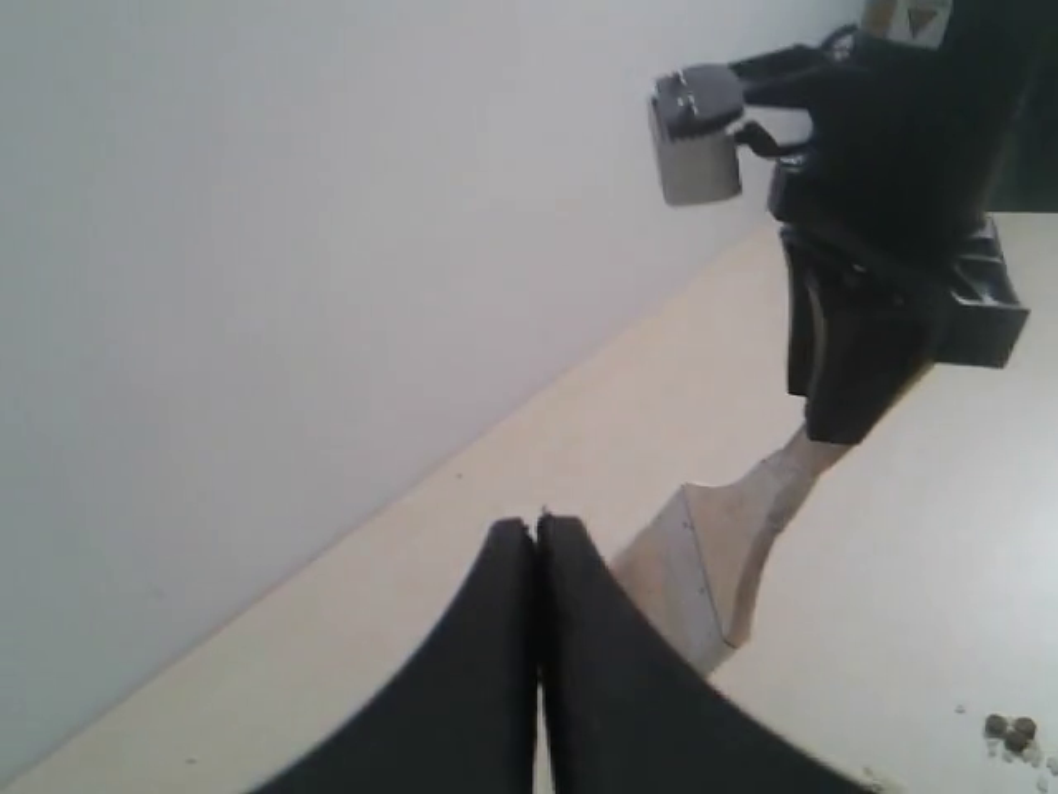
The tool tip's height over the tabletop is 0.229 m.
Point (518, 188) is 0.175 m above the tabletop.
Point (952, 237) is 0.220 m above the tabletop.
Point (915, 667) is 0.000 m above the tabletop.
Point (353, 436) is 0.067 m above the tabletop.
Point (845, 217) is 0.229 m above the tabletop.
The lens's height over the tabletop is 0.306 m.
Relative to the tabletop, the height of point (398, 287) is 0.146 m.
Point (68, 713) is 0.016 m above the tabletop.
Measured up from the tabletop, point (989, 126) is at 0.250 m.
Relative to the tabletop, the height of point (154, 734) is 0.000 m.
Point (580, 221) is 0.128 m above the tabletop.
